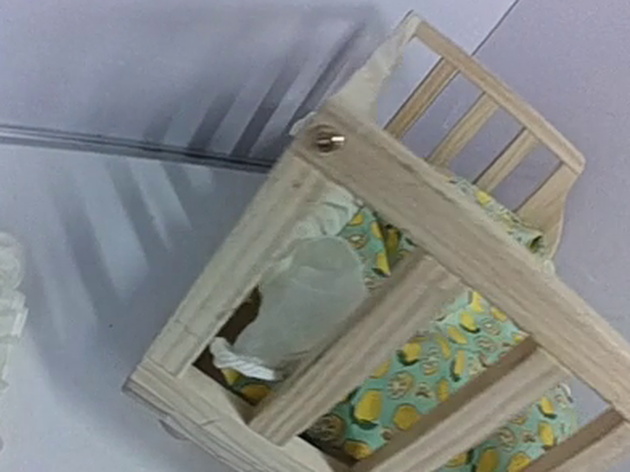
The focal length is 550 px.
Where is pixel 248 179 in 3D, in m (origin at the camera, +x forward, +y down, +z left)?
(0.728, -0.076, 0.089)

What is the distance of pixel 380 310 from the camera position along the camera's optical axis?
24.0cm

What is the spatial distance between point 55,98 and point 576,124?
2.324 ft

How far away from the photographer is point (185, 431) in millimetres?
289

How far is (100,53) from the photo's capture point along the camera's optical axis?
55.2cm

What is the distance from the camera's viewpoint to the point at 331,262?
12.08 inches

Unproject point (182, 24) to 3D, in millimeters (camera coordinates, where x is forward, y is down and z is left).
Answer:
(580, -241, 147)

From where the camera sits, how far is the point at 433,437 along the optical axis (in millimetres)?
274

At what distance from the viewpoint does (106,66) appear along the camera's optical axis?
567 mm

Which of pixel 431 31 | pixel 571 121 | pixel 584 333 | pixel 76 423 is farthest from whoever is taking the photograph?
pixel 571 121

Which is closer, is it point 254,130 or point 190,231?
point 190,231

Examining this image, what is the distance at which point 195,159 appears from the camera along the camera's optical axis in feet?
2.308

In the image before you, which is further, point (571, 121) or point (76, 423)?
point (571, 121)

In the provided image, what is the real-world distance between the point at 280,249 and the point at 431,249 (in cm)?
6.4

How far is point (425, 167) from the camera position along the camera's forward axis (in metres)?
0.211

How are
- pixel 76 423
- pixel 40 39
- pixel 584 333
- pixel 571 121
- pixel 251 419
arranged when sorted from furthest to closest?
1. pixel 571 121
2. pixel 40 39
3. pixel 76 423
4. pixel 251 419
5. pixel 584 333

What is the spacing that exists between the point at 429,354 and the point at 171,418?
179 millimetres

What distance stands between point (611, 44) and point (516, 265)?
68.4cm

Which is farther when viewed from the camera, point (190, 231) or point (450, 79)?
point (450, 79)

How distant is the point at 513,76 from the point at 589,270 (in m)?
0.328

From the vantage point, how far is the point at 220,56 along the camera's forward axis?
0.643m

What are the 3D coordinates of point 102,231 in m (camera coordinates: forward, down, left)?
(0.505, -0.005, 0.206)

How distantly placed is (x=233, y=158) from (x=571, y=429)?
57.3cm
